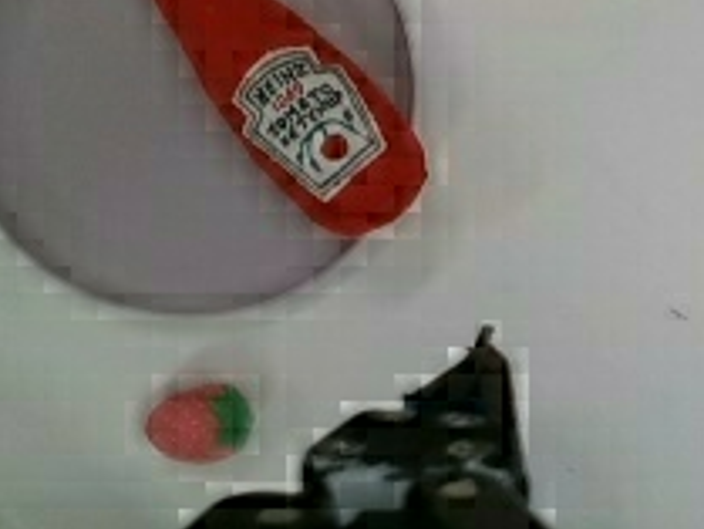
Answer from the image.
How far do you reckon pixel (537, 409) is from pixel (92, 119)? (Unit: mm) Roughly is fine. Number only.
286

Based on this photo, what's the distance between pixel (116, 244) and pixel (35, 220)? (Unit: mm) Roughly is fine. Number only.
42

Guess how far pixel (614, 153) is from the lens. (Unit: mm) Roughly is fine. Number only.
556

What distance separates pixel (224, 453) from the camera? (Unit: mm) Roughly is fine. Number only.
547

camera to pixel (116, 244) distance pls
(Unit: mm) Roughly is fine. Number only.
574

